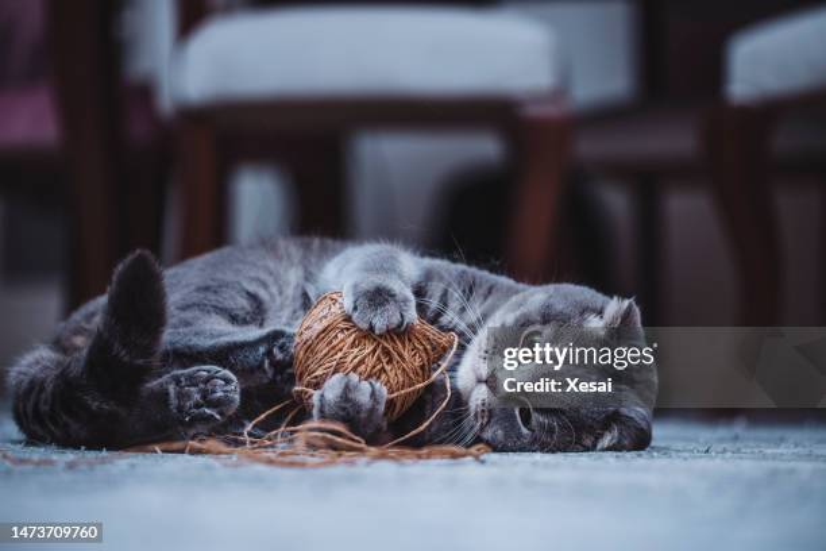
Q: how wide would u say the ball of yarn is
A: 9 centimeters
Q: hey which is further back, the white cushion seen at x=363, y=53 or the ball of yarn
A: The white cushion
Q: How far is the ball of yarn seen at x=366, y=354 from the white cushion seen at x=363, y=53?
A: 55 centimeters
Q: Give me the longest visible dimension of the white cushion seen at x=363, y=53.
A: 39 centimeters
